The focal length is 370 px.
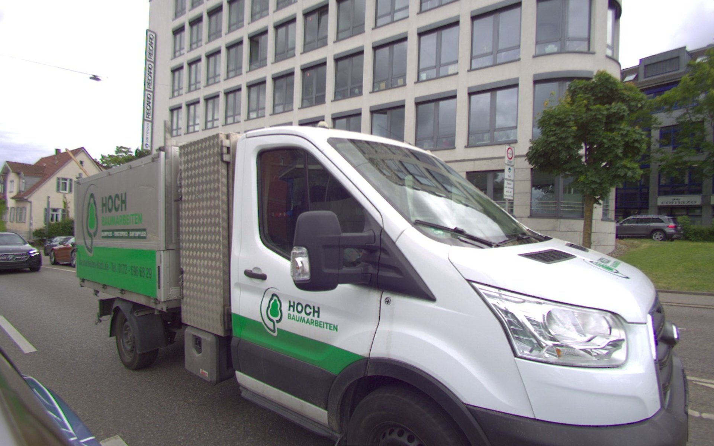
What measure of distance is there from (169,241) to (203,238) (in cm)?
30

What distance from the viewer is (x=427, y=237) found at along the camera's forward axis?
9.70 ft

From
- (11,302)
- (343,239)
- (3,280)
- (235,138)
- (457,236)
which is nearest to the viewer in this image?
(343,239)

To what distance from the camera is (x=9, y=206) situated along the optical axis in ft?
161

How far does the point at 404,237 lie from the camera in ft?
8.47

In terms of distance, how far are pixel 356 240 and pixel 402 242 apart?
317mm

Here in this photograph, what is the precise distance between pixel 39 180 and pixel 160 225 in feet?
187

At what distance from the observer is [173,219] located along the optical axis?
10.4 feet

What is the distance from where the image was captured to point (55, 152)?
52.4m

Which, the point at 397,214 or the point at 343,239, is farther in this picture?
the point at 397,214

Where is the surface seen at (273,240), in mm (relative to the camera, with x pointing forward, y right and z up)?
(3589, -750, -176)

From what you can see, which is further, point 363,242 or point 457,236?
point 457,236

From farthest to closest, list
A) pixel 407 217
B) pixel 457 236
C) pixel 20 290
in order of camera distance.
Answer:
pixel 20 290 > pixel 407 217 > pixel 457 236

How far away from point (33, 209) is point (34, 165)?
18229 mm

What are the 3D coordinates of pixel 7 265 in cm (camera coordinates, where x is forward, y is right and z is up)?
(1370, -1269, -157)

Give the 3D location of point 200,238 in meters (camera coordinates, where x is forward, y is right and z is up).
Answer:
(3.12, -1.27, -0.14)

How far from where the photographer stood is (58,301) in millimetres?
7694

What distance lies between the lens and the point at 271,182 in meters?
2.64

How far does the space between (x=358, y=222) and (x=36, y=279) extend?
1316cm

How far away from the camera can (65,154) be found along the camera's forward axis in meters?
51.6

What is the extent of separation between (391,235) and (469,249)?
56 cm

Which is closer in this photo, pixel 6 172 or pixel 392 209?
pixel 392 209

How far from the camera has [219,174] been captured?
2.93 m
